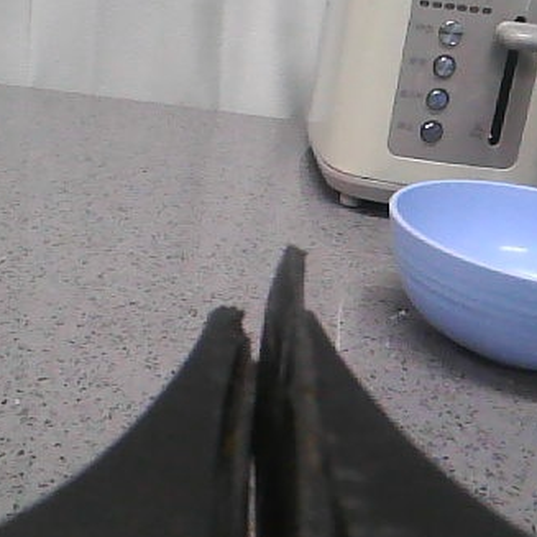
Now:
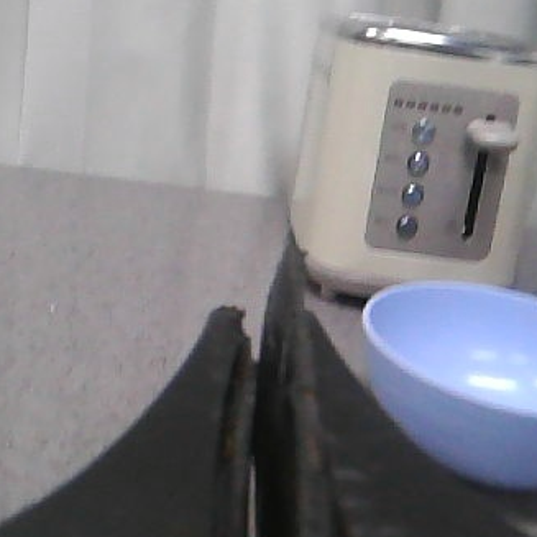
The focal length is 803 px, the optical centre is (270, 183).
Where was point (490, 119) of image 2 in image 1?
[520, 20]
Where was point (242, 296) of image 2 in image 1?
[258, 205]
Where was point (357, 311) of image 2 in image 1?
[381, 213]
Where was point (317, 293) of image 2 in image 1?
[337, 200]
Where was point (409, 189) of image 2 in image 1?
[434, 93]
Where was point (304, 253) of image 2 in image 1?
[323, 164]
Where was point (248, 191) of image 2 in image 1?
[264, 113]
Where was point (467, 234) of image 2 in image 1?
[494, 139]
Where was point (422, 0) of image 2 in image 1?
out of view
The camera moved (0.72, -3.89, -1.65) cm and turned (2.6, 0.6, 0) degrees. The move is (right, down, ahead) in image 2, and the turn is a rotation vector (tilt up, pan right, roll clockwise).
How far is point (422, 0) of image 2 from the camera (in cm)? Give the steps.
In image 1: out of view, so can't triangulate
Depth by eye ≈ 78.9 cm
